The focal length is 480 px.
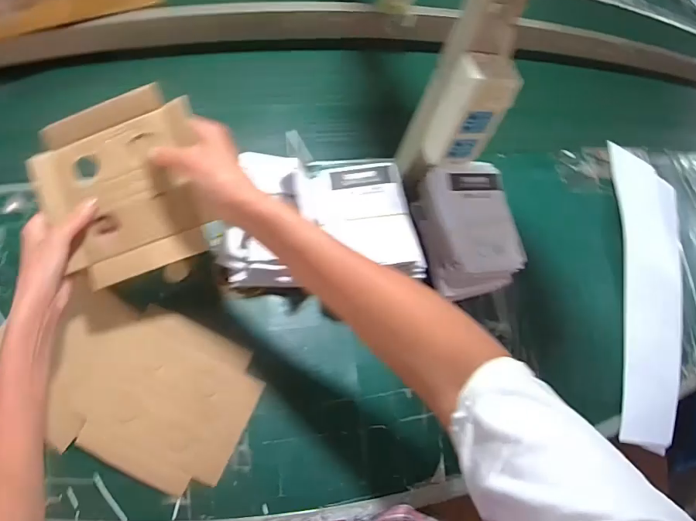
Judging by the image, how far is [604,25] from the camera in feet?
1.92

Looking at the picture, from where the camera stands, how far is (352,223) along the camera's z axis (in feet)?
1.64

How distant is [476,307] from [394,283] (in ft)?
0.82

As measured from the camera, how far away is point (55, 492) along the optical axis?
374 millimetres

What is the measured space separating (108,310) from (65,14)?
401 millimetres

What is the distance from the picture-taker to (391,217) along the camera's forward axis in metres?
0.51

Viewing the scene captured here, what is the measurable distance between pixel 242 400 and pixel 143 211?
0.688 ft

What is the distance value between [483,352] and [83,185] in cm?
37.6

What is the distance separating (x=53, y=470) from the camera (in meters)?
0.38

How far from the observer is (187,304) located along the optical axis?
18.96 inches

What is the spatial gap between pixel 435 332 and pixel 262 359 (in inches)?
8.16

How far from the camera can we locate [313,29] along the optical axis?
63.1 cm

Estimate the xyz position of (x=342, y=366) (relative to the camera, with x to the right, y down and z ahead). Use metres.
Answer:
(-0.003, 0.113, 0.500)

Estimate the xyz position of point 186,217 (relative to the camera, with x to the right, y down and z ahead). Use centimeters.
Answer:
(-15.0, -4.0, 42.3)

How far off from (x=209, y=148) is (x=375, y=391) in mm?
297

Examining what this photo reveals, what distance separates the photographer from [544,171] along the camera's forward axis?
2.170ft

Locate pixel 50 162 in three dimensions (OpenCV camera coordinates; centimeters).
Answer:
(-27.5, -9.0, 37.4)

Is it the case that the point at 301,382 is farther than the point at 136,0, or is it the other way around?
the point at 136,0

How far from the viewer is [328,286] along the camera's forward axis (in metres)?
0.37
